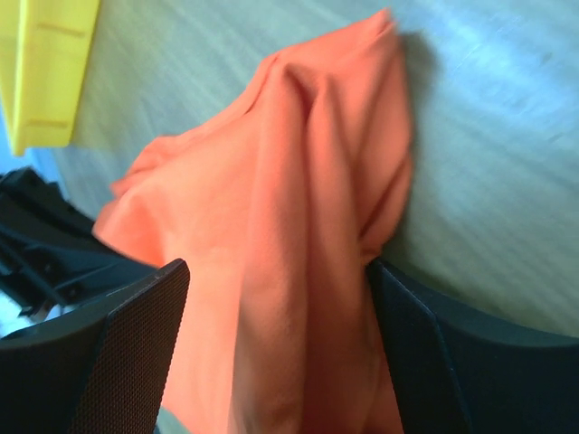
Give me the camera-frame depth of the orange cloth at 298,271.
approximately 11.8 centimetres
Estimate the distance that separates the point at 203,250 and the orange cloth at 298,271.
approximately 9.9 centimetres
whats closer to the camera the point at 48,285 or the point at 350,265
the point at 350,265
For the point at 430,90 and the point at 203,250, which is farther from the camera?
the point at 203,250
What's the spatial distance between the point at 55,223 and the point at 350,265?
approximately 23.3 centimetres
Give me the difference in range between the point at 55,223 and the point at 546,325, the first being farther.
approximately 14.5 centimetres
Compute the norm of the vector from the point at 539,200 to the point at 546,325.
approximately 3.9 centimetres
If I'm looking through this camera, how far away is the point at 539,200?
approximately 10.8 centimetres
